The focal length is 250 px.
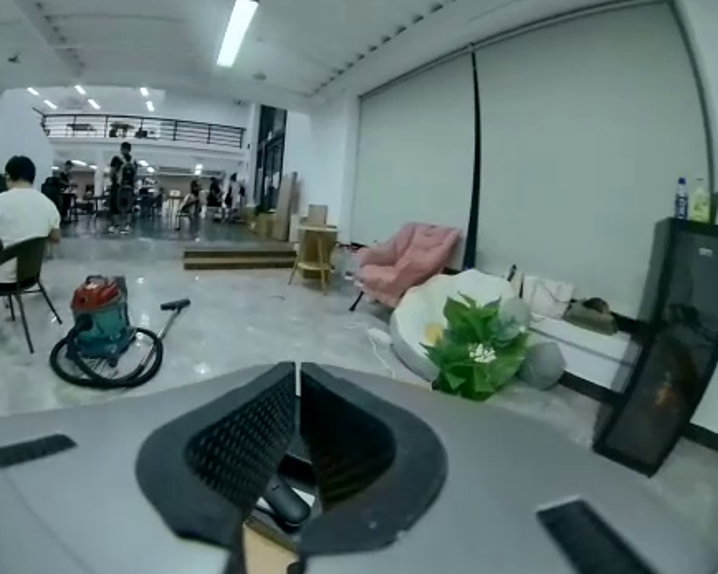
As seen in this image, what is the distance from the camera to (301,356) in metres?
1.574

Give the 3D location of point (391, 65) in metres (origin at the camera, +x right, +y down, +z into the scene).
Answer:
(0.498, -2.403, 2.184)

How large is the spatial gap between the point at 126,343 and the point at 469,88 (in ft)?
10.924

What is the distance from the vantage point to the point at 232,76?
249.7cm

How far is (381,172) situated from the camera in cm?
287.8

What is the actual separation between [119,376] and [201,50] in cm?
347.3

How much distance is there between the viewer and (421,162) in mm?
2429

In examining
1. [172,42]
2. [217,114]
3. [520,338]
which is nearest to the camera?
[520,338]

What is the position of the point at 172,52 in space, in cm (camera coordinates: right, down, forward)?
(-209.3, -279.3, 162.6)

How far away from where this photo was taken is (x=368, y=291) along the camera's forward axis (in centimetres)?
220.7

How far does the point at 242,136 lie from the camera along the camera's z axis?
20.326 ft

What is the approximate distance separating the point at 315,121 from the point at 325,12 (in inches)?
80.77

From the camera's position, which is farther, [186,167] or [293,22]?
[186,167]

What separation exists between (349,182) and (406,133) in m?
1.028

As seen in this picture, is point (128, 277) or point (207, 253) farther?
point (207, 253)

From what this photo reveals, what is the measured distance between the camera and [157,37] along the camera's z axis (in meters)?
1.301

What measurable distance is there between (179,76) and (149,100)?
4.519 m

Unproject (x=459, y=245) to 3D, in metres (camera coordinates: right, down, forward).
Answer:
(0.892, -0.342, 2.213)

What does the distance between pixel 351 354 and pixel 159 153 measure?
7576 mm

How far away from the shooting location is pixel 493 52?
156.8 centimetres

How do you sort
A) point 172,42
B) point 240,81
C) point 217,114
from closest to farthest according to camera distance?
point 172,42 < point 240,81 < point 217,114

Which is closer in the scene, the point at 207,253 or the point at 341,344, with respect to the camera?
the point at 341,344

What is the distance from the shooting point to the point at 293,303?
2.356 m
